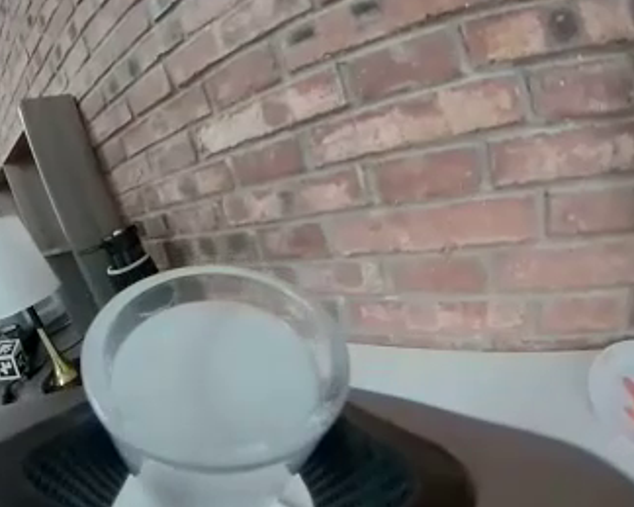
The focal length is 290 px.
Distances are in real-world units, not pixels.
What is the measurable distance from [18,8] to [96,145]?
554 mm

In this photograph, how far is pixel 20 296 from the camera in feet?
1.081

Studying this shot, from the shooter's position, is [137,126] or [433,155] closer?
[433,155]

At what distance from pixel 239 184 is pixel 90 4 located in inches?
18.37

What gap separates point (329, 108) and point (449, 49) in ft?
0.444

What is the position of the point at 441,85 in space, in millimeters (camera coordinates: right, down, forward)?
(129, -157, 274)

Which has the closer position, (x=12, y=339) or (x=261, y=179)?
(x=261, y=179)

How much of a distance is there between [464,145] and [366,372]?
0.945 ft

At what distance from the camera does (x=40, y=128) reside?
375mm

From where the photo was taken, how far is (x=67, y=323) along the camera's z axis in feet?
2.361

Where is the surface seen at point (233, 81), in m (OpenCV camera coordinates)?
(-0.094, -0.223, 0.337)

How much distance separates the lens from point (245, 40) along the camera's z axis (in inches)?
12.10

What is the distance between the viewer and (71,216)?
441mm

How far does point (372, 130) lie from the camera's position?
31.6 cm

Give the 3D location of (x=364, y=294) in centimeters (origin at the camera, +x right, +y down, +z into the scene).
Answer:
(6.4, 5.4, 40.9)

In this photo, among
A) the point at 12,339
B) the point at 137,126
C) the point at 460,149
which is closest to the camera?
the point at 460,149

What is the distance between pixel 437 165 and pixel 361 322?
0.745 ft

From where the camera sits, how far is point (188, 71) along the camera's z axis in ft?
1.142

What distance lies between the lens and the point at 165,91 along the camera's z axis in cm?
37.3

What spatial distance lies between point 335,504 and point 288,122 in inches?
13.90

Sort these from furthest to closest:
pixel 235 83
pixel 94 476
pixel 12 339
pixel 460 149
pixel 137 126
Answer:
pixel 12 339 → pixel 137 126 → pixel 235 83 → pixel 460 149 → pixel 94 476

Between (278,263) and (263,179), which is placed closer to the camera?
(263,179)

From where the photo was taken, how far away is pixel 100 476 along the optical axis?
5.7 cm
